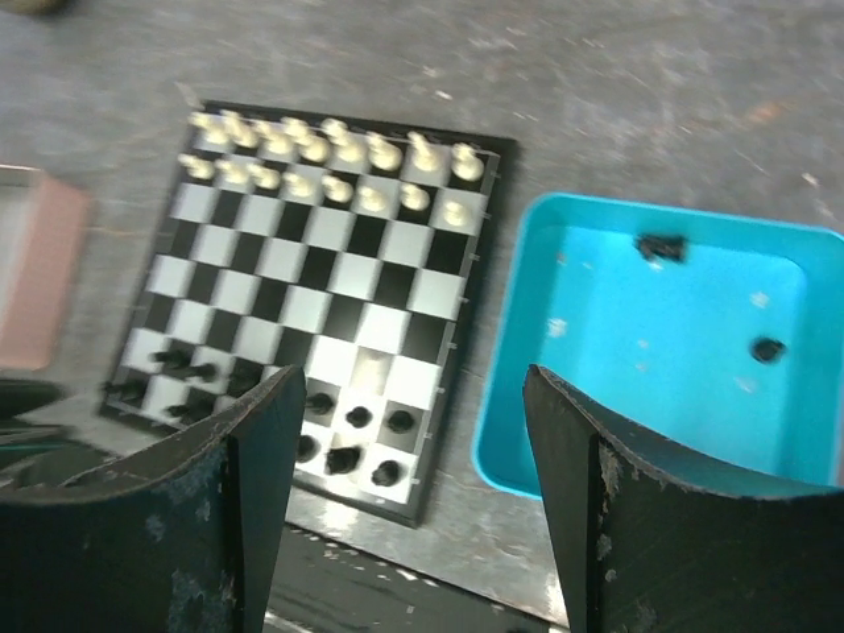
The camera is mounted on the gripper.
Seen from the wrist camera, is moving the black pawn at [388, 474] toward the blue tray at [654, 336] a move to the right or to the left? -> right
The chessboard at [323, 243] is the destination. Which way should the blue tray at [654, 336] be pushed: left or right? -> left
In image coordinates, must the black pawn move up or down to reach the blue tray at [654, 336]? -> up
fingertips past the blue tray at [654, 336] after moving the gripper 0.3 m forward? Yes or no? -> yes
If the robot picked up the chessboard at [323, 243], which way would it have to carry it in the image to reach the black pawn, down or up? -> down
